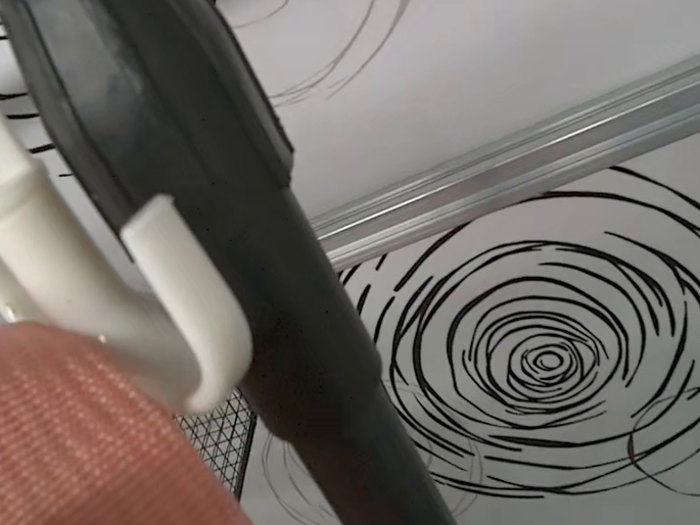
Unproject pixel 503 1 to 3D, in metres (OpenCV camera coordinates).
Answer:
(0.088, -0.145, 0.409)

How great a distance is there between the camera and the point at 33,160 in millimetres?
115

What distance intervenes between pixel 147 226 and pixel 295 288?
2.8 cm

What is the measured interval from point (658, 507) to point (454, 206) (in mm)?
347

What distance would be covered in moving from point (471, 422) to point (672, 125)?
0.28 metres

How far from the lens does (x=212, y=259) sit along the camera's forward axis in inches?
4.08

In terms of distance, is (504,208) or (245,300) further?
(504,208)

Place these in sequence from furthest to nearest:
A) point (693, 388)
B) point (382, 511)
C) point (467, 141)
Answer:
point (693, 388)
point (467, 141)
point (382, 511)

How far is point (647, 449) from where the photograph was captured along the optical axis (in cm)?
59.8

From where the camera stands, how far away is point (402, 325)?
0.55m

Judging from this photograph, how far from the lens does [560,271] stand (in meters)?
0.52

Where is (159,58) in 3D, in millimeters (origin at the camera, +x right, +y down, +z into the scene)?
(-27, -26, 91)

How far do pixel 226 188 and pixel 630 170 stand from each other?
420 mm

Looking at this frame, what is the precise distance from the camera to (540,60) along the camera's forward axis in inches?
16.82

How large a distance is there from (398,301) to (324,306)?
1.392ft

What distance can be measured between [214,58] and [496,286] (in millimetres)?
449

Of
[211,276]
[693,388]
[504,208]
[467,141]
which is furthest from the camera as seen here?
[693,388]

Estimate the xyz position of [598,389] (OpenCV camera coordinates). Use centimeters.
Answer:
(19.4, 9.3, 57.1)

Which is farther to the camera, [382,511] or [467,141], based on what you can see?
[467,141]

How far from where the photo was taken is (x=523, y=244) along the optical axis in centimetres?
50.4

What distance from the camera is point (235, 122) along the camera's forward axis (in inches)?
3.96

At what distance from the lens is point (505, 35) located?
0.42 meters
